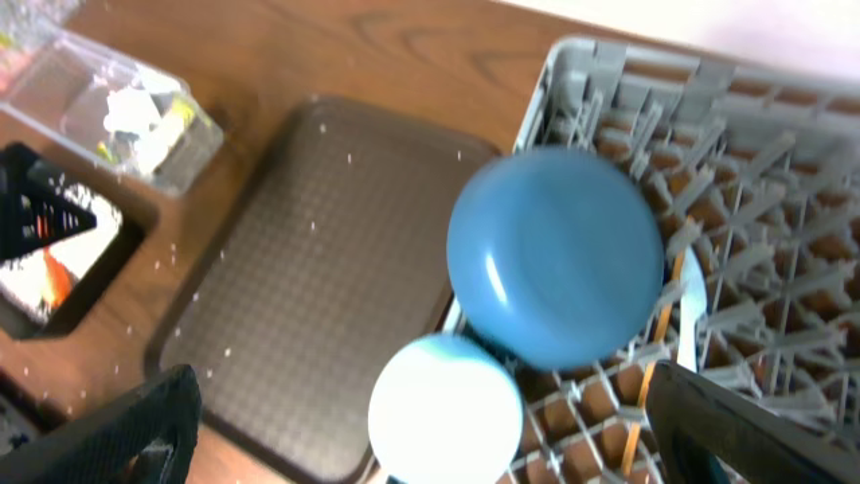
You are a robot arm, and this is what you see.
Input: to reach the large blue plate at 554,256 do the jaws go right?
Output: yep
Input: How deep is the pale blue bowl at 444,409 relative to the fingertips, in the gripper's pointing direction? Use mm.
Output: Estimated 155 mm.
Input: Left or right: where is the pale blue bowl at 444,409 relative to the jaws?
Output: For the pale blue bowl at 444,409, it's right.
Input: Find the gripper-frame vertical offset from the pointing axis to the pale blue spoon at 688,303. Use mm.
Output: The up/down offset of the pale blue spoon at 688,303 from the tool axis, in the tool frame, is 148 mm down.
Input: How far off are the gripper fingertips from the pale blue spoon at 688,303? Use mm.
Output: approx 390 mm
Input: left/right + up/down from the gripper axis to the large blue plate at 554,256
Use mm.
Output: Go 99 mm to the right and 83 mm down.
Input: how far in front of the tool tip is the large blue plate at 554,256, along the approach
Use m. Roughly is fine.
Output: The large blue plate at 554,256: 0.24 m.
